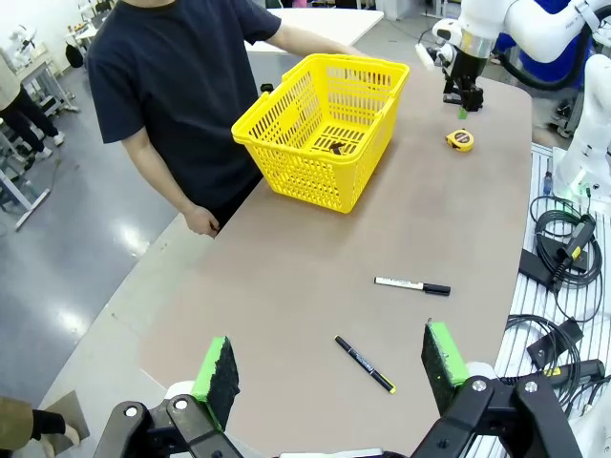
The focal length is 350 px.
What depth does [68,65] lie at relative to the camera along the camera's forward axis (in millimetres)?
4304

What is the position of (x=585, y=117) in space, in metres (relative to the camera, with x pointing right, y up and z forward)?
(0.759, 0.310, 0.672)

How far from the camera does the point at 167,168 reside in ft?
2.70

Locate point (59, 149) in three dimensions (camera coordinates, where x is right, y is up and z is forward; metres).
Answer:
(-2.635, 0.896, 2.991)

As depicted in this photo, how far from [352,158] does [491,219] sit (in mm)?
340

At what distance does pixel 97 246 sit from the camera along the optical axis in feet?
6.77

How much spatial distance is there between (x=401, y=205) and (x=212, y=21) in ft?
1.88

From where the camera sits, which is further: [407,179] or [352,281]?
[407,179]

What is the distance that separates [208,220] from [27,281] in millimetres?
2156

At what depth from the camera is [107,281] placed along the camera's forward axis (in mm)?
1871

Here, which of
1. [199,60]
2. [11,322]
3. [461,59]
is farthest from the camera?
[11,322]

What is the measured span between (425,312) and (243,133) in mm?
467

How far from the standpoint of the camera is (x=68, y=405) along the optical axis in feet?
4.54

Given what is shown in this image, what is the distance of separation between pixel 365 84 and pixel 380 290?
19.00 inches

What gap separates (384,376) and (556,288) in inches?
19.38

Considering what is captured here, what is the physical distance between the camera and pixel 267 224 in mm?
722

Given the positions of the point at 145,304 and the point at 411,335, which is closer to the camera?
the point at 411,335

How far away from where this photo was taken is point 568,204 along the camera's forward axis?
787 mm

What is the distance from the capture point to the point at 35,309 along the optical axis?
182.5 centimetres

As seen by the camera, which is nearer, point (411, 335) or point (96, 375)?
point (411, 335)

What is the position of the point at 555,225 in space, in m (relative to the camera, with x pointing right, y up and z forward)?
(0.678, 0.019, 0.763)

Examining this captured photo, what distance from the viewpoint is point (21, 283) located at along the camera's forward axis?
6.502 feet

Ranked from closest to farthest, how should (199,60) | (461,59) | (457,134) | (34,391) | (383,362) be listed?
(383,362), (461,59), (199,60), (457,134), (34,391)
